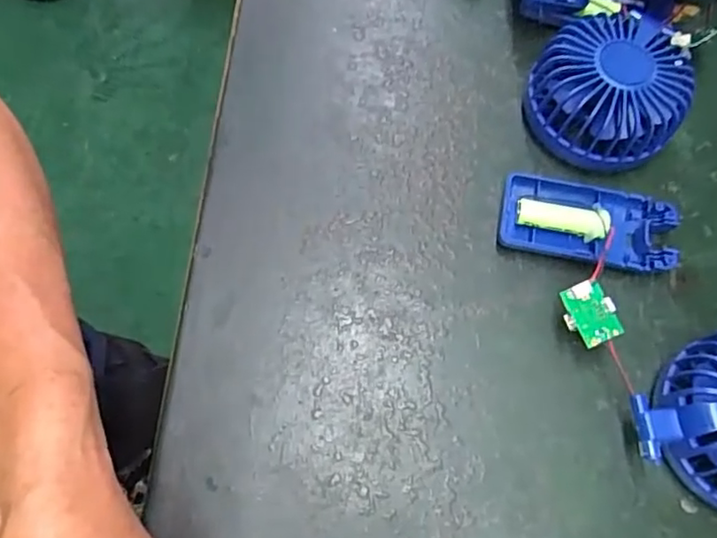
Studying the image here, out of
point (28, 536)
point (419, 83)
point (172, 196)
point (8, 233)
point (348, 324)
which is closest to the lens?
point (28, 536)

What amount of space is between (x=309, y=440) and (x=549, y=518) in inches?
4.75

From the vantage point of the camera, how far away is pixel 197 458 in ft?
0.999

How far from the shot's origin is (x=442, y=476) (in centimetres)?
30.2

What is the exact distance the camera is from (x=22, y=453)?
23.3cm

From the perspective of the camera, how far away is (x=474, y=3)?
16.53 inches

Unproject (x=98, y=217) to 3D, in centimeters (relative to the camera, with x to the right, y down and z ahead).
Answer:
(-48.4, -9.7, 116.2)

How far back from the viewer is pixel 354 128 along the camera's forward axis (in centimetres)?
37.4

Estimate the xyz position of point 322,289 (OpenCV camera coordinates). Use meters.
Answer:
(-0.019, 0.011, 0.336)

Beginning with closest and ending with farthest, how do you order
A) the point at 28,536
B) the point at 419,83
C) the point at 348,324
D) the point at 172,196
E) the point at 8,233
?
the point at 28,536 < the point at 8,233 < the point at 348,324 < the point at 419,83 < the point at 172,196

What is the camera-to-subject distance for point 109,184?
117.7cm

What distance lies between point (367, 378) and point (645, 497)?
0.479 ft

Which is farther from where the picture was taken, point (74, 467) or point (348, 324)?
point (348, 324)

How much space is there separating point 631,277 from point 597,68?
115 millimetres

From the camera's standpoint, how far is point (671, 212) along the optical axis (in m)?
0.344

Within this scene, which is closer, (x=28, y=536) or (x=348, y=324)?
(x=28, y=536)

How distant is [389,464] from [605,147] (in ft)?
0.681

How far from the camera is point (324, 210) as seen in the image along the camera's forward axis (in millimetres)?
353

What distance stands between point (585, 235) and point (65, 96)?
1165 millimetres

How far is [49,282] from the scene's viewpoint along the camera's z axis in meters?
0.283

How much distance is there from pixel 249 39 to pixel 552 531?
1.077ft

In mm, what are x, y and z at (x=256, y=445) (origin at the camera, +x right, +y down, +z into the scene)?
(-50, 87, 306)

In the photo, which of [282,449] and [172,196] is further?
[172,196]
